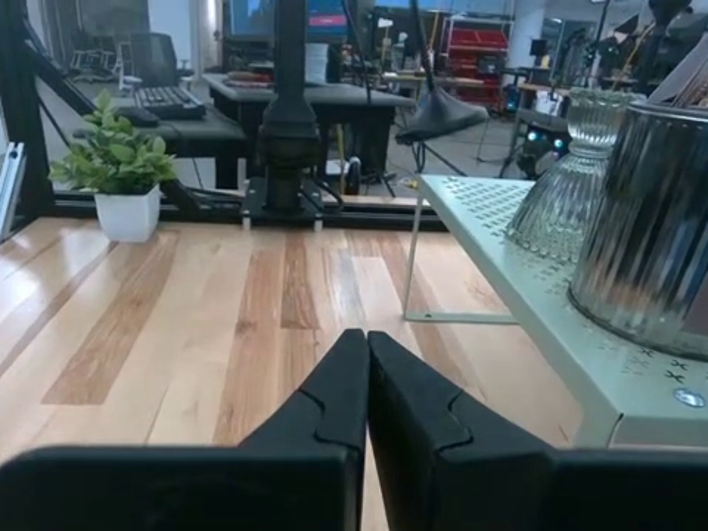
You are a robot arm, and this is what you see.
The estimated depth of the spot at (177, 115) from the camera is 43.0 inches.
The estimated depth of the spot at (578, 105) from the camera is 10.9 inches.
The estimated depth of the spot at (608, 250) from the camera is 8.2 inches.
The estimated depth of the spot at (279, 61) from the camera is 25.4 inches.
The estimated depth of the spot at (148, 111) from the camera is 41.6 inches.
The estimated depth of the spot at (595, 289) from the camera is 8.5 inches.
